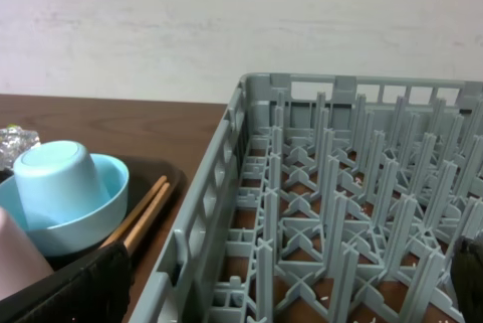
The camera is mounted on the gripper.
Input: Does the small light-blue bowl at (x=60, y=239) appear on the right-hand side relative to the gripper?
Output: No.
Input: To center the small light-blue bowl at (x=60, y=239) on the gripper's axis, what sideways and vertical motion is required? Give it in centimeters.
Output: 19.5 centimeters left / 11.7 centimeters down.
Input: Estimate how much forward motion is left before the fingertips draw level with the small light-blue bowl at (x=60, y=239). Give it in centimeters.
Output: 15.0 centimeters forward.
